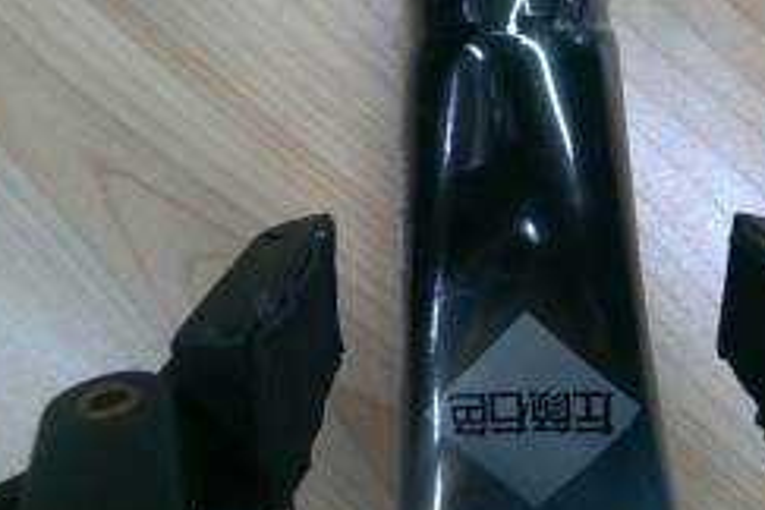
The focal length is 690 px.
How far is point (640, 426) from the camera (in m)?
0.110
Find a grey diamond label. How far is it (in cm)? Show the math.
Location: (530, 410)
Edges: (477, 359), (584, 466)
Span in the image = sqrt((584 - 477)**2 + (466 - 359)**2) = 151 px
Real span ~ 2.4 cm
Depth = focal length * real span / span in the image = 690 * 2.4 / 151 = 11.0 cm
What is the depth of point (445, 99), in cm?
11.3
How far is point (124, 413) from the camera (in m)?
0.064
